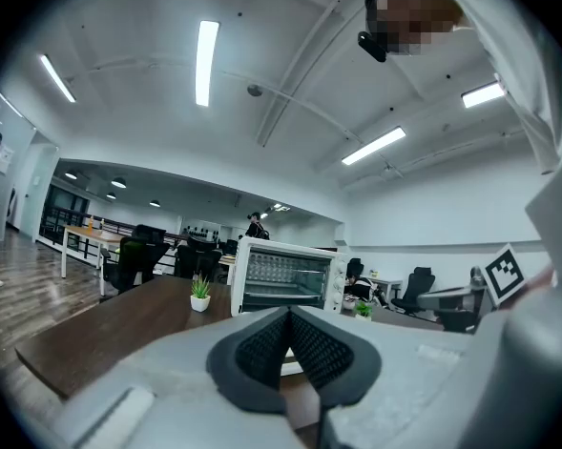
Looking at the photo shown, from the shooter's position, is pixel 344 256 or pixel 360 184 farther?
pixel 360 184

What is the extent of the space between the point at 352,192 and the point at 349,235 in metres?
1.28

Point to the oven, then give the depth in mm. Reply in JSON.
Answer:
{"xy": [284, 279], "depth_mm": 699}

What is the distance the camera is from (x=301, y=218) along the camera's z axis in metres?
5.04

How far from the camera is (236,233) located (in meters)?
4.36

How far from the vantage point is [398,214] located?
2.56 meters

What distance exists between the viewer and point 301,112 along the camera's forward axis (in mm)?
2175

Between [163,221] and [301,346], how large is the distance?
490.1 centimetres

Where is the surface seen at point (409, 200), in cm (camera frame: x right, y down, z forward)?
(266.1, -52.9, 237.2)

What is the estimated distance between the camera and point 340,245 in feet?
12.51

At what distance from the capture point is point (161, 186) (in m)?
3.45

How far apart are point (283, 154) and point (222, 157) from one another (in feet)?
4.58

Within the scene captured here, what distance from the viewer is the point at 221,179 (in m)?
2.76

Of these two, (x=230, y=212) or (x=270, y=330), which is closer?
(x=270, y=330)

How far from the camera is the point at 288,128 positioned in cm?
257.1

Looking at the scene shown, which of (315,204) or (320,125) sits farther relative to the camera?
(315,204)

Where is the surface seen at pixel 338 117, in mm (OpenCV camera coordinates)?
(957, -1828, 2044)

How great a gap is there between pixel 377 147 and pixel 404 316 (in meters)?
2.27
